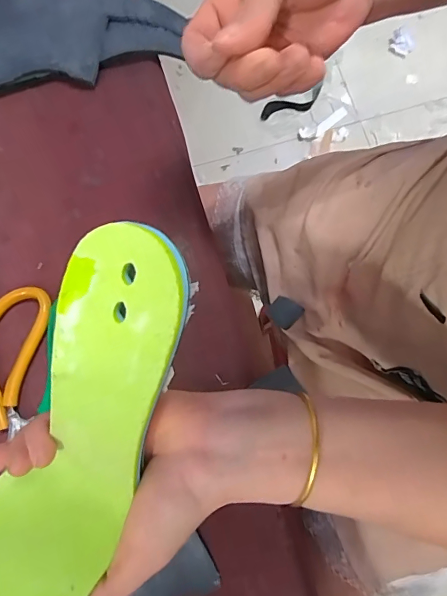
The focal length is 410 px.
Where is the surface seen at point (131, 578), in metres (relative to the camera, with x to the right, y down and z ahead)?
(-0.047, 0.142, 0.198)

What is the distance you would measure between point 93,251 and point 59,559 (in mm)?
169

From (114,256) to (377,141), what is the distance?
46.38 inches

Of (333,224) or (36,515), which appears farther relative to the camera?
(333,224)

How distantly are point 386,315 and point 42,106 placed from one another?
37.0 cm

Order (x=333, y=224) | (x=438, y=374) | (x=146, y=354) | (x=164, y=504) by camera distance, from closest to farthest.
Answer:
(x=146, y=354) → (x=164, y=504) → (x=438, y=374) → (x=333, y=224)

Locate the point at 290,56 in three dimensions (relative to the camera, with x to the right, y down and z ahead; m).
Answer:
(0.036, -0.129, 0.230)

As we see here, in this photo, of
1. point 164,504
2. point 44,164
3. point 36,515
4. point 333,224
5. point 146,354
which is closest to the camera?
point 146,354

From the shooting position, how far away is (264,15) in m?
0.229

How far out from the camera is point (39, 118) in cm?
38.9

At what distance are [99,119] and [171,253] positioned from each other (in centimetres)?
28.6

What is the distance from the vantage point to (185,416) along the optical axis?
7.78 inches

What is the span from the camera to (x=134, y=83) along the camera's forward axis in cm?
39.5

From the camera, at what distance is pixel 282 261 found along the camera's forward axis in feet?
1.458

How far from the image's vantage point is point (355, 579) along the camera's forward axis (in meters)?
0.388

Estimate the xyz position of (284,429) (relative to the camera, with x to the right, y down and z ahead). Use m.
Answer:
(0.030, 0.066, 0.202)

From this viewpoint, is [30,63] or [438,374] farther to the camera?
[30,63]

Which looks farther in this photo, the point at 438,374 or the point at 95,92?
the point at 95,92

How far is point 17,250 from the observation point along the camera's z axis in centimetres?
34.3

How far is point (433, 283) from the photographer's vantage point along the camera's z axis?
0.321 m

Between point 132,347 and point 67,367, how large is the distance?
0.034 meters

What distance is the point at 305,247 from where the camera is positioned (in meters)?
0.430

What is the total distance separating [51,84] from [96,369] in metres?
0.333
